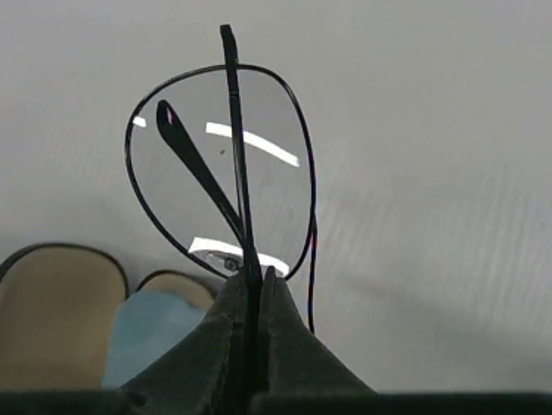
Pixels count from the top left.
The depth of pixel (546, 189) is 0.215 metres.
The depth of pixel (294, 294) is 0.243 metres.
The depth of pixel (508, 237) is 0.218 metres.
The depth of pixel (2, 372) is 0.282 metres.
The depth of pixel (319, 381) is 0.082 metres.
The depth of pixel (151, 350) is 0.255 metres.
